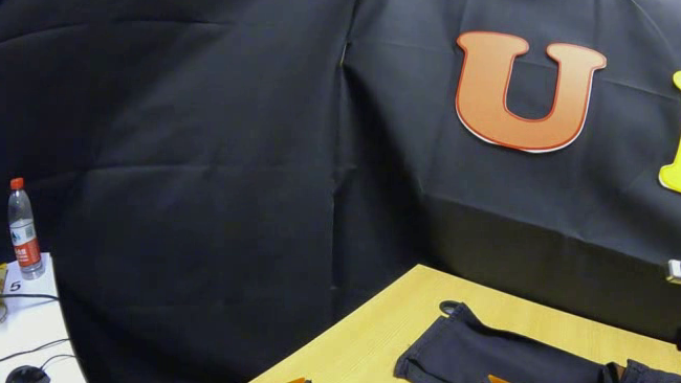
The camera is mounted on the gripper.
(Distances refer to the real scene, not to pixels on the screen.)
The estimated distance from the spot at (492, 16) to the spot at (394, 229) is 0.63 m.
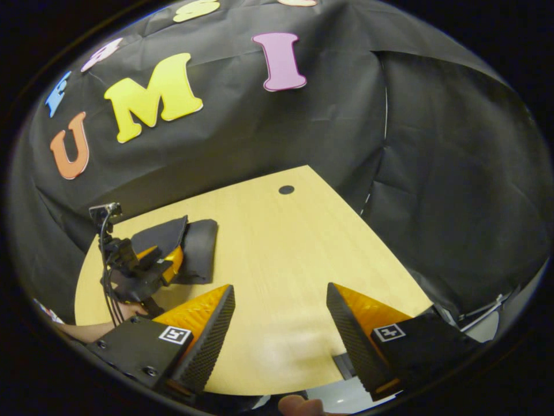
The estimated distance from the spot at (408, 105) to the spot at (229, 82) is 0.68 m.
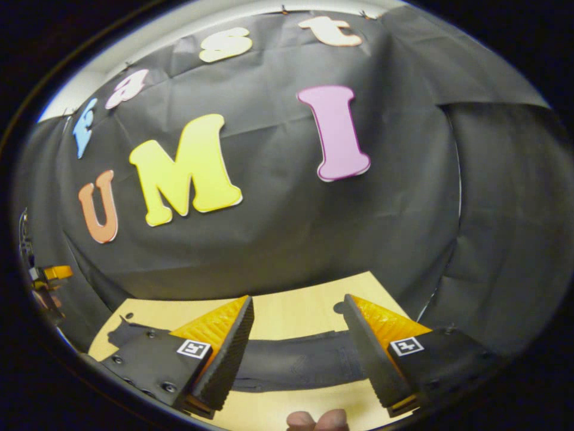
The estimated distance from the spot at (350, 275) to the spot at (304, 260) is 0.18 m.
